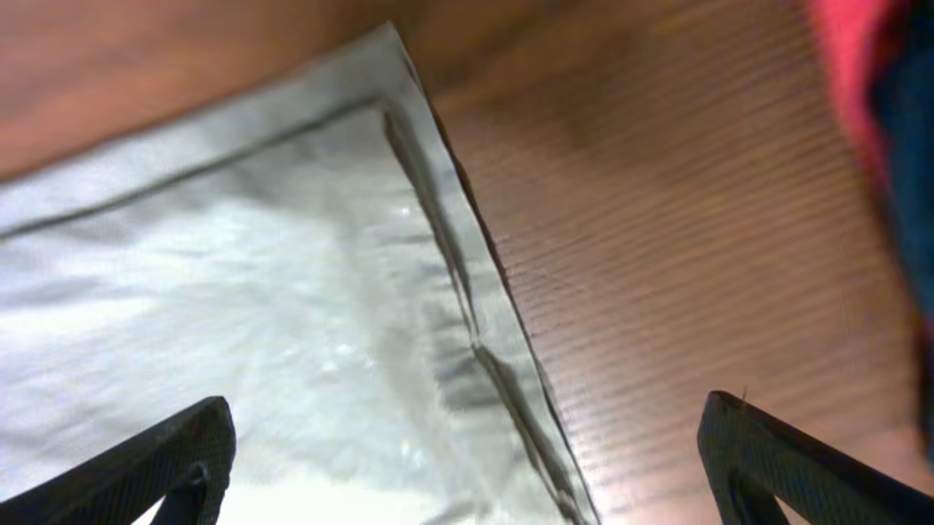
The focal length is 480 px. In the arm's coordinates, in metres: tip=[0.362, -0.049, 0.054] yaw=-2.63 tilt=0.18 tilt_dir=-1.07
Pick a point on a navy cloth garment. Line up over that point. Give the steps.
Navy cloth garment: pixel (902, 94)
Where the gripper would land: (463, 314)
Error right in the image ≈ 0.113 m
Error up in the image ≈ 0.069 m
Image right, in the arm's axes = (cos(yaw), sin(yaw)) = (cos(-2.63), sin(-2.63)) = (-0.872, -0.490)
Image up, in the arm's axes = (-sin(yaw), cos(yaw)) = (0.490, -0.872)
Move = error right · image right + error up · image up = 0.113 · (-0.872, -0.490) + 0.069 · (0.490, -0.872) = (-0.065, -0.116) m
New position = tip + move = (0.362, -0.049) + (-0.065, -0.116) = (0.297, -0.165) m
Length of the move = √((-0.065)² + (-0.116)²) = 0.133 m
Lined up already (within 0.02 m)? 0.133 ≥ 0.02, so no
